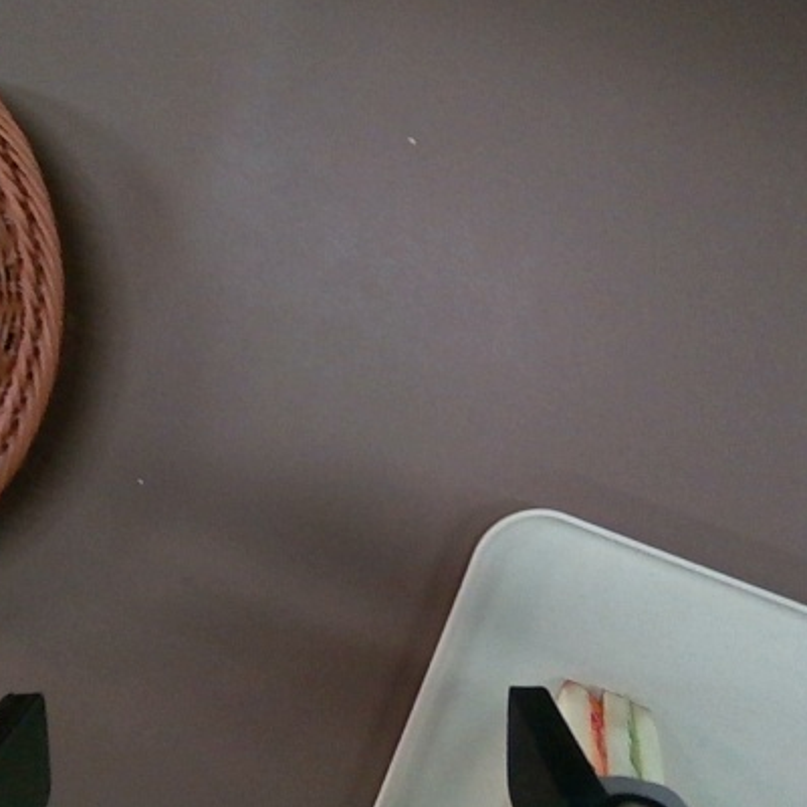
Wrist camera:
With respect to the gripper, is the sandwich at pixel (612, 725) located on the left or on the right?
right
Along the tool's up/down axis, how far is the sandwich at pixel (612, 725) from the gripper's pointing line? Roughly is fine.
down by 14 cm
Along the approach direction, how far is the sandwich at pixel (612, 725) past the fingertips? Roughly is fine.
20 cm
